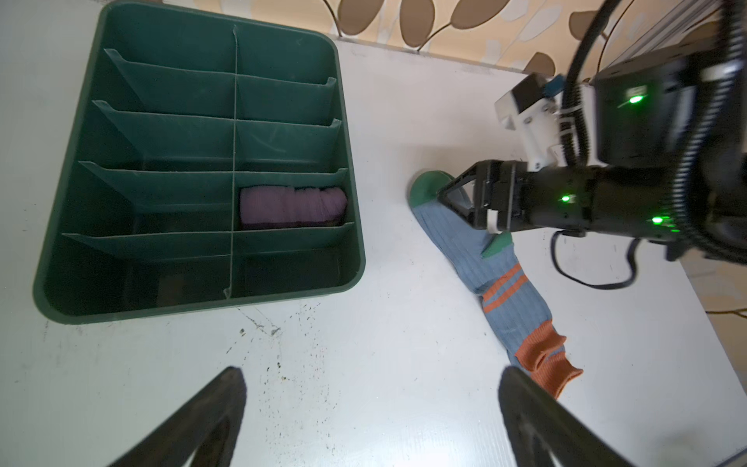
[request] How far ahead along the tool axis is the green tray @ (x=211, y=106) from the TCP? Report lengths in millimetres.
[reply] 292
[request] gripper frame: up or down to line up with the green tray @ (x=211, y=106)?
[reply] up
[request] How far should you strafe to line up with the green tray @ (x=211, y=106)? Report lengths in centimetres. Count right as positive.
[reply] -19.4
